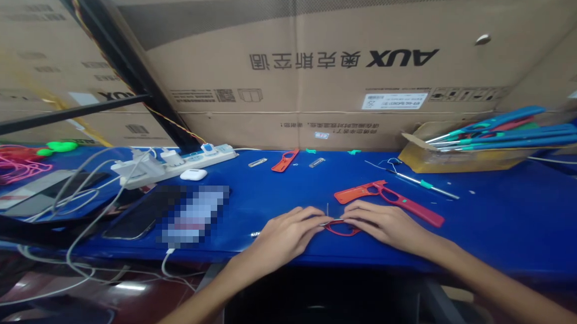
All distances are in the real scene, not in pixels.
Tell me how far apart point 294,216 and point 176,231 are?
0.225m

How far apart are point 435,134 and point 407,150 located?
87mm

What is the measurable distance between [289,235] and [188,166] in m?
0.386

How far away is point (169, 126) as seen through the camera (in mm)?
521

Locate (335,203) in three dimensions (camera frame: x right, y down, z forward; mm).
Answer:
(103, 121, 341)

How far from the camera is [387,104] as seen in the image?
38.9 centimetres

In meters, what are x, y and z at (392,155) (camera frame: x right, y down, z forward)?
(0.340, -0.028, 0.492)

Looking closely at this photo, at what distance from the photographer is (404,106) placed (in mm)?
386

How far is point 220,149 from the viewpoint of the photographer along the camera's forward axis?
52.6 cm

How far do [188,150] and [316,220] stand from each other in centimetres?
55.0

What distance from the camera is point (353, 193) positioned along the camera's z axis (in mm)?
356

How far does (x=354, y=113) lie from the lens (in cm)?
42.0

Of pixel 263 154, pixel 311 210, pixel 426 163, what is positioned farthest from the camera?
pixel 263 154

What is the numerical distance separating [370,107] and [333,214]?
0.362m

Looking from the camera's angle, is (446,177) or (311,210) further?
(446,177)

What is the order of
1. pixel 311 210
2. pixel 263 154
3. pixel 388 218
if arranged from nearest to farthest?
pixel 388 218
pixel 311 210
pixel 263 154

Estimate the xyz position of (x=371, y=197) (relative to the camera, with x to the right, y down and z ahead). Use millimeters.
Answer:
(189, 107, 346)

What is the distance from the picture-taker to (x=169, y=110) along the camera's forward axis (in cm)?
48.6

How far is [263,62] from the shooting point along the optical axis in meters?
0.354

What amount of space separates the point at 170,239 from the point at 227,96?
1.417 feet

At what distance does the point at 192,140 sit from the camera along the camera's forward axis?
1.883 ft

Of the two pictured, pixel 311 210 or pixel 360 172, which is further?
pixel 360 172

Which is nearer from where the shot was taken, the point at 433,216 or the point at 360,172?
the point at 433,216
